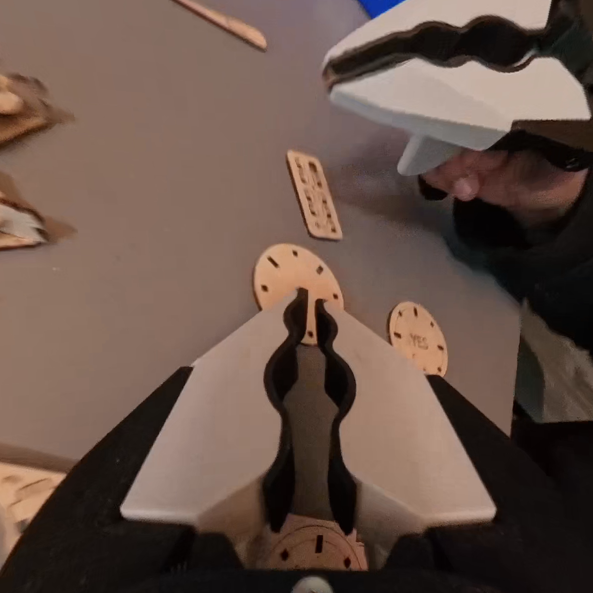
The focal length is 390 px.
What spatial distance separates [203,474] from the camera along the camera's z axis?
0.069 metres

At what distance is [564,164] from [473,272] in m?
0.161

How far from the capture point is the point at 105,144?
167 millimetres

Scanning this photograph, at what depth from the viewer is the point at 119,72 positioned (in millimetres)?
187

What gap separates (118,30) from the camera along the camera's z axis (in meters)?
0.197

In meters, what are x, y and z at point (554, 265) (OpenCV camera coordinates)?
(0.177, -0.019, 0.258)

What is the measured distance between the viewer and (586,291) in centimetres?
26.3

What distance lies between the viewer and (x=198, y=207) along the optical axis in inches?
7.11

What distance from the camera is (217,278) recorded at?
6.73 inches

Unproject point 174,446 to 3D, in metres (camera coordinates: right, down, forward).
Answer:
(-0.024, 0.030, 0.075)

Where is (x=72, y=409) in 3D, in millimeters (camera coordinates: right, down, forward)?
(-69, 36, 121)

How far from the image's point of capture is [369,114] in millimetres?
141

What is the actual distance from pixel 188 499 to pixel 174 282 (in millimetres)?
107

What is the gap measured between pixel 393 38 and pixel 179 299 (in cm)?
11.7

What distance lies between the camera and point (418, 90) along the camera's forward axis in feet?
0.444
